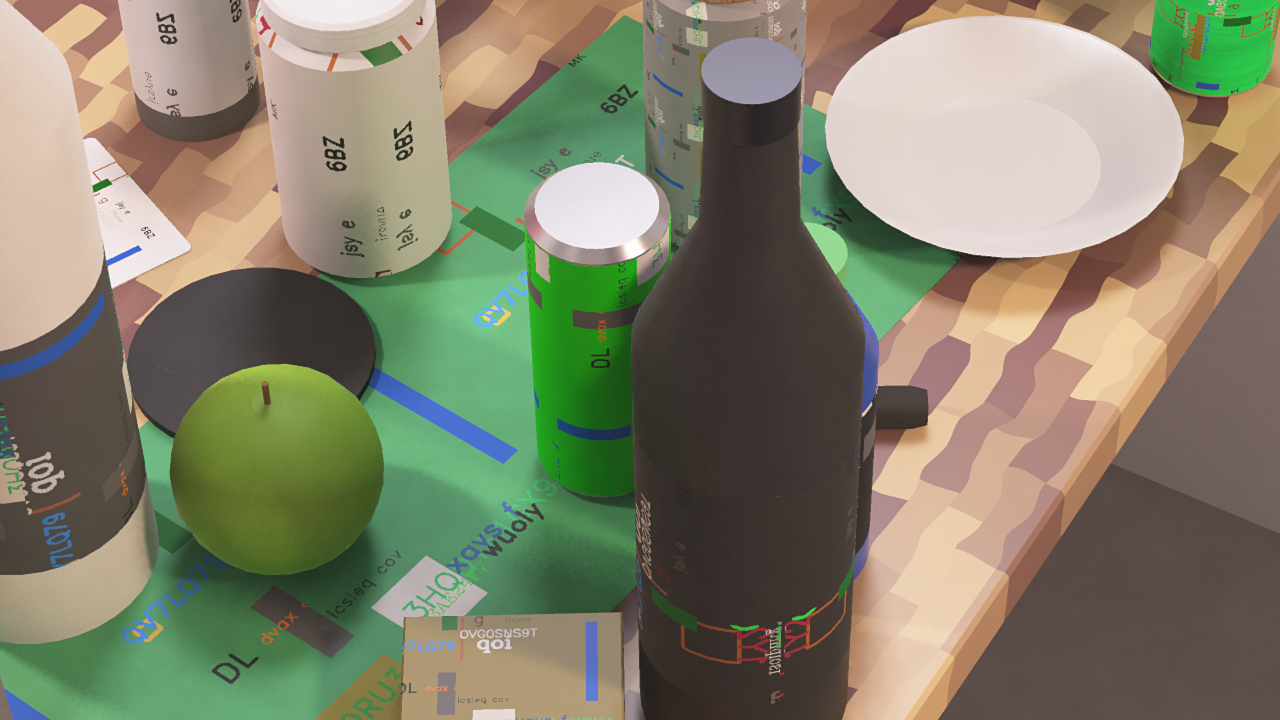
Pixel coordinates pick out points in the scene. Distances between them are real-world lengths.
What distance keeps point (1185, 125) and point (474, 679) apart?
0.43 metres

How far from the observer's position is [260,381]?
1.19 m

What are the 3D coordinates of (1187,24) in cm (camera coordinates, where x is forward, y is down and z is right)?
(137.2, -14.2, 23.2)

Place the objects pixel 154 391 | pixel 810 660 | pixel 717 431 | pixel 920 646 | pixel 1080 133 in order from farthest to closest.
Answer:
pixel 1080 133 → pixel 154 391 → pixel 920 646 → pixel 810 660 → pixel 717 431

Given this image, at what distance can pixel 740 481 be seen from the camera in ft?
3.42

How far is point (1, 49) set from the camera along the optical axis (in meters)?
1.04

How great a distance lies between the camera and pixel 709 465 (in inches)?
40.91

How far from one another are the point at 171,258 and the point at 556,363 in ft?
0.73

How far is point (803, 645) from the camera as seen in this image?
3.645 ft

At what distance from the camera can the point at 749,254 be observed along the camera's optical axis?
1.00 metres

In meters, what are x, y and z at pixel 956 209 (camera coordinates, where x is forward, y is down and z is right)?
(1.348, -0.063, 0.132)

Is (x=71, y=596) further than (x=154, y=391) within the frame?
No

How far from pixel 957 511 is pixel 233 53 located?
371 mm

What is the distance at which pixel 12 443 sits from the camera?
1.12m

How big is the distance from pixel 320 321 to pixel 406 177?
0.229 ft

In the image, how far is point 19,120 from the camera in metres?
1.04

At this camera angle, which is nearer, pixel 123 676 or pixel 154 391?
pixel 123 676
